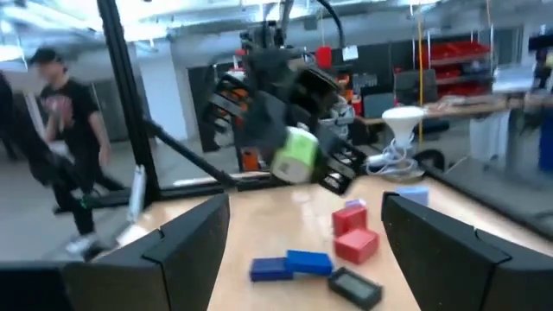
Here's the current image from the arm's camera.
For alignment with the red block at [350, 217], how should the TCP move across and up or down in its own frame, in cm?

right 10.9 centimeters and down 19.8 centimeters

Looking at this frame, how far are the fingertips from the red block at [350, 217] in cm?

37.7 centimeters

